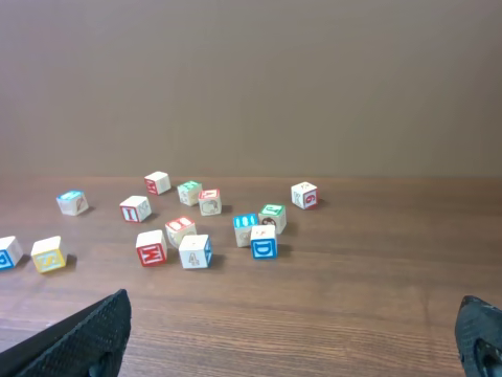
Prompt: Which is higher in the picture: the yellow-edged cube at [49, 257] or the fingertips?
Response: the yellow-edged cube at [49, 257]

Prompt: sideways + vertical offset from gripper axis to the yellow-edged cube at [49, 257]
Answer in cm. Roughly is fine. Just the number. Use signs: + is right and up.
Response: -31, -18

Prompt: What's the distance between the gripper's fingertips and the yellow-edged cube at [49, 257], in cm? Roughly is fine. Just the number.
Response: 45

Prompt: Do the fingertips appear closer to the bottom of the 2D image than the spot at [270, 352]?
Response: no

